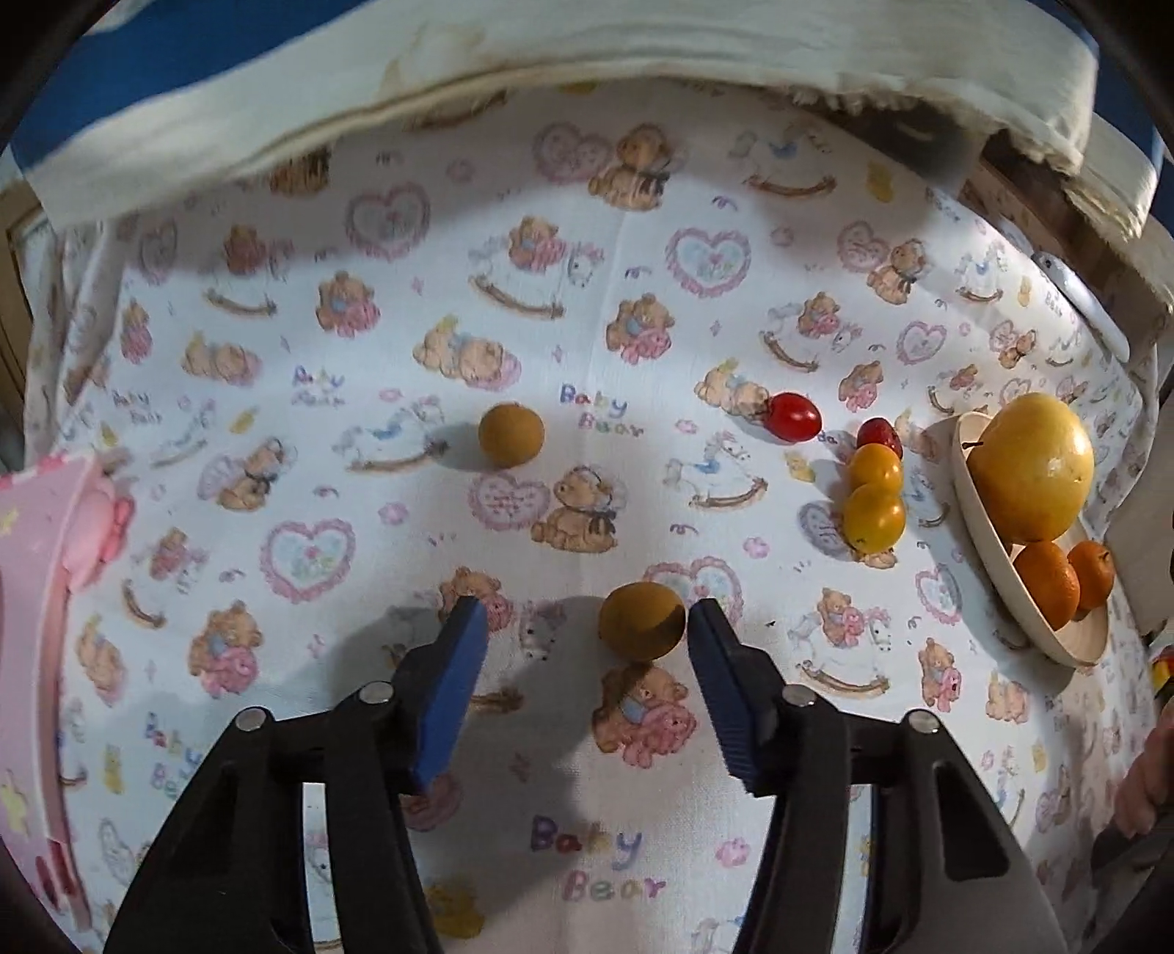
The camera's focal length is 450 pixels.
Q: If the small red fruit @ 792,419 were moved halfway toward the small brown round fruit @ 511,435, would it then be right of the small brown round fruit @ 511,435 in the camera's view?
A: Yes
Q: If I put my fingers on the left side of the small brown round fruit @ 511,435, from the camera's view, are they between the small brown round fruit @ 511,435 and the small red fruit @ 792,419?
A: No
